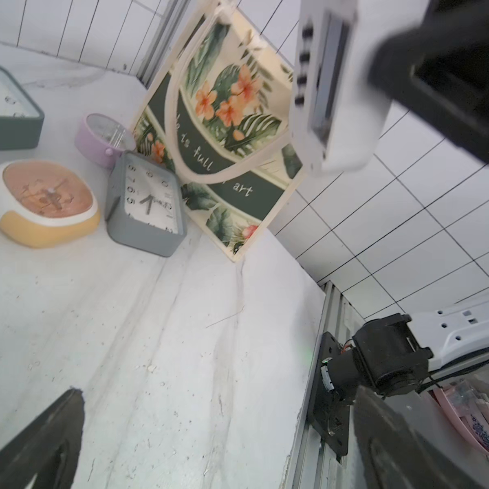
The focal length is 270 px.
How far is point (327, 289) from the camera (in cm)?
67.9
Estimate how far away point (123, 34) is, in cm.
63.2
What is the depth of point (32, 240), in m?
0.27
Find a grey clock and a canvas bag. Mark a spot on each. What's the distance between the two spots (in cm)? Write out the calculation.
Grey clock: at (145, 211), depth ≈ 35.8 cm
Canvas bag: at (210, 128), depth ≈ 39.3 cm
Difference across the image ≈ 14.3 cm
Depth difference = 39.3 - 35.8 = 3.5 cm
Straight-line distance = √(difference across the image² + depth difference²) = √(14.3² + 3.5²) = 14.7 cm
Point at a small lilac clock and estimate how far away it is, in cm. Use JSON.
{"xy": [104, 139], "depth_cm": 42.0}
